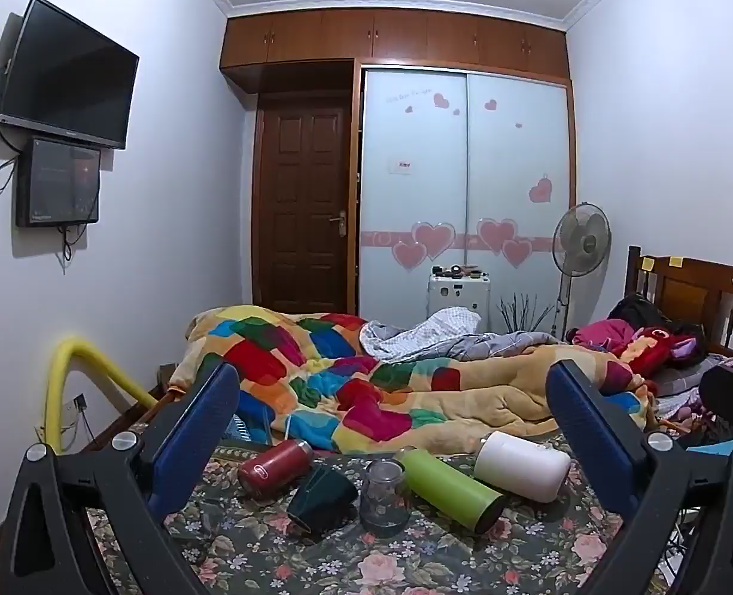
<question>Find the dark green cup. Give the pixel, then the depth in m.</question>
<answer>(324,499), 0.43 m</answer>
<question>How far is the spot at (336,112) to the spot at (300,167) in m? Number only.</question>
<answer>0.56</answer>
<question>Report the depth value at the white bottle. In m, please. Number only.</question>
<answer>0.45</answer>
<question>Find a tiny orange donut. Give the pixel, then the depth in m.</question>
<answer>No tiny orange donut in view.</answer>
